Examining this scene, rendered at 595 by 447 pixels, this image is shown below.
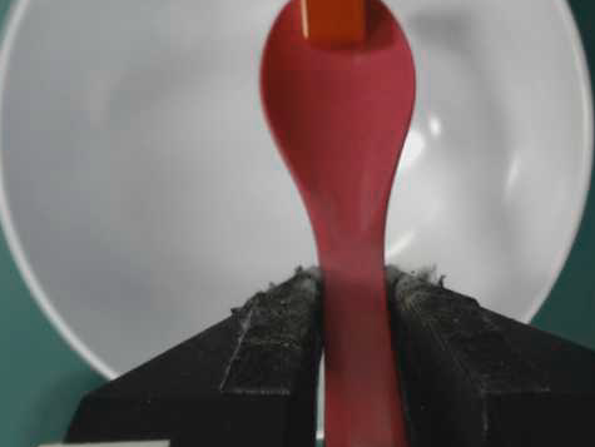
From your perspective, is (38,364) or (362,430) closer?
(362,430)

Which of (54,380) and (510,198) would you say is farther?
(54,380)

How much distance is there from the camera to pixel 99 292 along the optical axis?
23.1 cm

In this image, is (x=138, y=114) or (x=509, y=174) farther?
(x=138, y=114)

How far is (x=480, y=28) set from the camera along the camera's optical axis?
0.223 meters

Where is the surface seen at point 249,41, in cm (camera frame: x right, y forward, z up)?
(-1.5, 25.6, 5.6)

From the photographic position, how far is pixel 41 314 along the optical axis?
0.940 feet

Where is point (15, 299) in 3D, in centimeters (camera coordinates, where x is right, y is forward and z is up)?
(-10.0, 28.8, -2.7)

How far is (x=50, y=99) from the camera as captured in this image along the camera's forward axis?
8.94 inches

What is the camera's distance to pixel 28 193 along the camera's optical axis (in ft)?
0.725

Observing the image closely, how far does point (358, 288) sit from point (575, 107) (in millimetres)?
80

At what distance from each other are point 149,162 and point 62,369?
0.283 feet

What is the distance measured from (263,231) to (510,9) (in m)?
0.101

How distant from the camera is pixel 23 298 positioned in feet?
0.943

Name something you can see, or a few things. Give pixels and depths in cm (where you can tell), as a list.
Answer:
- block (330, 6)
- bowl (137, 175): 25.1 cm
- spoon (342, 127)

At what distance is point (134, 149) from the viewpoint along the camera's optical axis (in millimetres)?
250

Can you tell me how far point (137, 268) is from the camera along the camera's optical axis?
0.244 metres

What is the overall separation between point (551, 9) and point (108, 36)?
12.1 cm
